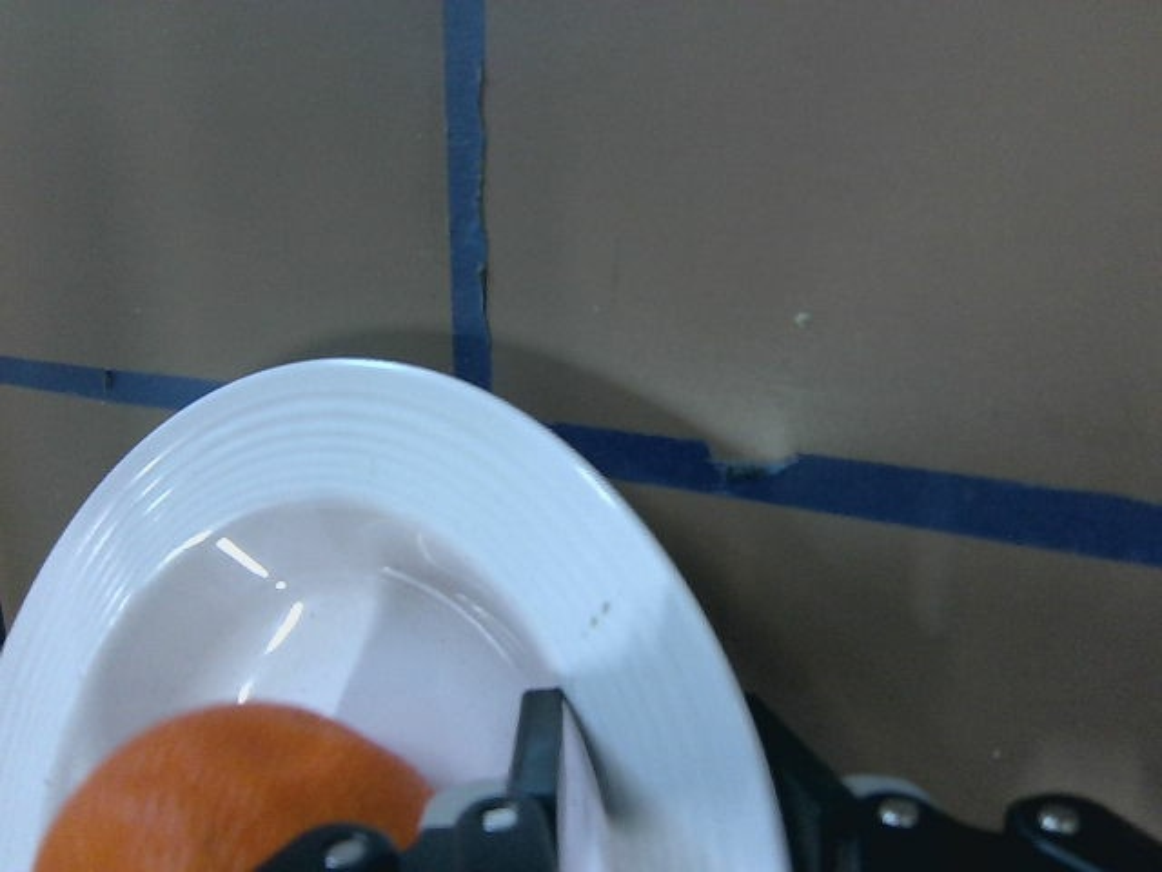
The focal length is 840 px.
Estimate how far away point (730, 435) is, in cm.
15.0
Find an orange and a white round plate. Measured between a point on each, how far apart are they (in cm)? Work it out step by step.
Orange: at (224, 782), depth ≈ 15.7 cm
White round plate: at (356, 540), depth ≈ 17.7 cm
Gap in the image plane ≈ 4.7 cm
Depth gap = 17.7 - 15.7 = 2.0 cm
Distance = √(gap in the image plane² + depth gap²) = √(4.7² + 2.0²) = 5.1 cm
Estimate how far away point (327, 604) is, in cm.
19.2
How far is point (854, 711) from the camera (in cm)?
14.8
